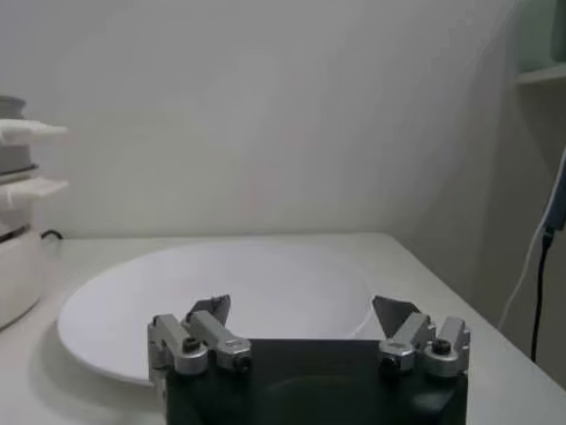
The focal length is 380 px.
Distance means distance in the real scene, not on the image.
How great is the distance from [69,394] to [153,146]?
0.447m

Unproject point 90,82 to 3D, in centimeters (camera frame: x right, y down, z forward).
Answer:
(-32.2, -21.7, 63.1)

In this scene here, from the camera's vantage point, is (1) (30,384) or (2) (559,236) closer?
(1) (30,384)

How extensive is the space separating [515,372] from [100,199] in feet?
2.122

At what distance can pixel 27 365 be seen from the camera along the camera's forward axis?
32.2cm

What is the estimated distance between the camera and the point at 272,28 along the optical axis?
0.613m

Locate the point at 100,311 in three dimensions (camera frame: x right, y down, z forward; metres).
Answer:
(-0.181, 0.098, 0.375)

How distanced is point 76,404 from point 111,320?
0.325ft

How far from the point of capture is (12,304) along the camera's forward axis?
0.375 metres

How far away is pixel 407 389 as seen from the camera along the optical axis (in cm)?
13.4

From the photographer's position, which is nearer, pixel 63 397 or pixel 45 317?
pixel 63 397

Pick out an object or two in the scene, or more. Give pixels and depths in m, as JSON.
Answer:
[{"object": "plate", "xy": [248, 289], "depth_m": 0.459}]

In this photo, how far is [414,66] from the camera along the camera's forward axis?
0.638 meters

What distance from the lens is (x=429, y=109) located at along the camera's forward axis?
2.158 feet

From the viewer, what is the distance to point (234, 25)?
61.0cm

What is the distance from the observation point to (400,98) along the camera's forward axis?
651 millimetres

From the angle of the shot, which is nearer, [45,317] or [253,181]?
[45,317]

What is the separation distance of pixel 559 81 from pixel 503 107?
8.7 cm
